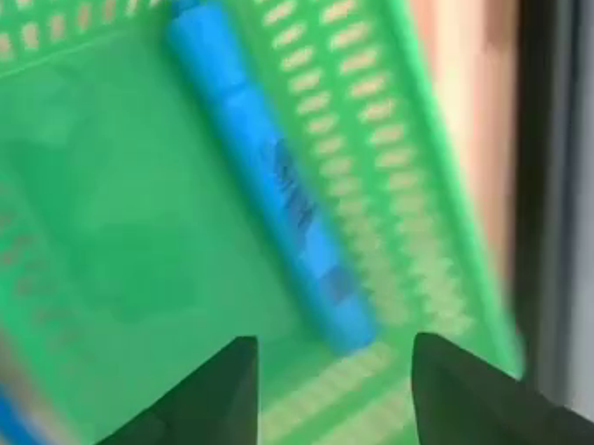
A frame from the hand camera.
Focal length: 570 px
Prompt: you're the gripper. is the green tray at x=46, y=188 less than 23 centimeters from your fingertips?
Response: yep

